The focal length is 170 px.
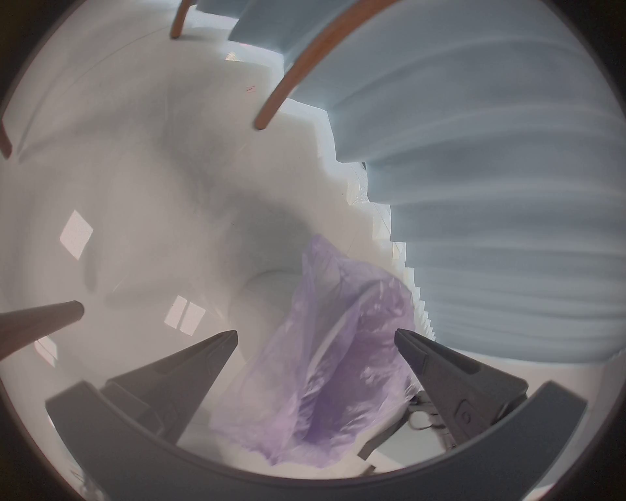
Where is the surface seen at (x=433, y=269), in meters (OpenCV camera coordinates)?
(0.501, 0.074, 0.609)

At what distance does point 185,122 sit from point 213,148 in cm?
7.5

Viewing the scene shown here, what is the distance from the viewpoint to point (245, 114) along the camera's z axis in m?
0.273

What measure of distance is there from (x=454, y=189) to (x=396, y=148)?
167 millimetres

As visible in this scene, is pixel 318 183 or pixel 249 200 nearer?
pixel 249 200

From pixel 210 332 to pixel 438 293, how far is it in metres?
0.997

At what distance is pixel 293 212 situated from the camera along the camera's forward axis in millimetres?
365

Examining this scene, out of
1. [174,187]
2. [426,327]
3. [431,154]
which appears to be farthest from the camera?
[426,327]

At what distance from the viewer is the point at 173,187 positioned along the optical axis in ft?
0.699

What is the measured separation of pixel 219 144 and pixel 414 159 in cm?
44.0

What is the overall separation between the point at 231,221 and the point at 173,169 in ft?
0.448

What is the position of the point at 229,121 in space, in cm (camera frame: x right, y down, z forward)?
(-16.1, -25.1, 25.6)

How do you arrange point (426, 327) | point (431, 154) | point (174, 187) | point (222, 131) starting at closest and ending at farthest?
1. point (174, 187)
2. point (222, 131)
3. point (431, 154)
4. point (426, 327)

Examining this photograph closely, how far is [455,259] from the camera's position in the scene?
52.9 centimetres

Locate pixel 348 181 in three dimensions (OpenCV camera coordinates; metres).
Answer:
(0.106, -0.208, 0.474)

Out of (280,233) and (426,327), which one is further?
(426,327)

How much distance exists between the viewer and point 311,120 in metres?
0.376

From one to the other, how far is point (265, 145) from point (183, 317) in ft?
1.178

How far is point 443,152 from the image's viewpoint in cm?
29.3

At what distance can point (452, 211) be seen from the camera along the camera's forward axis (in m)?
0.411

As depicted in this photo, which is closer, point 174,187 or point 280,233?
point 174,187

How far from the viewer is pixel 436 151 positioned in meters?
0.304

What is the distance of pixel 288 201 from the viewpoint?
13.97 inches
